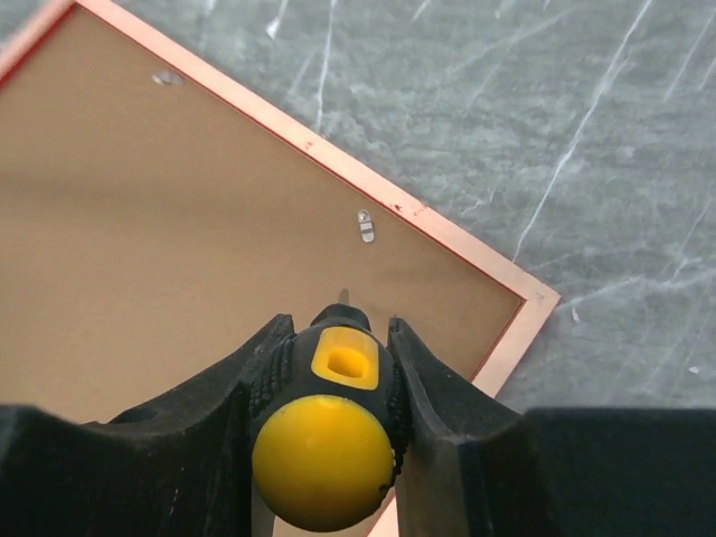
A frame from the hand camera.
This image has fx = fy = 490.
How far does the camera sit from the yellow-and-black screwdriver seen at (329, 449)? (in centimeters) Just the number.
8.6
Depth to the spot at (119, 219), please. (in centimeters) Just the number.
33.8
What distance is the spot at (242, 121) from the camera at? (in centimeters) Just the number.
34.9
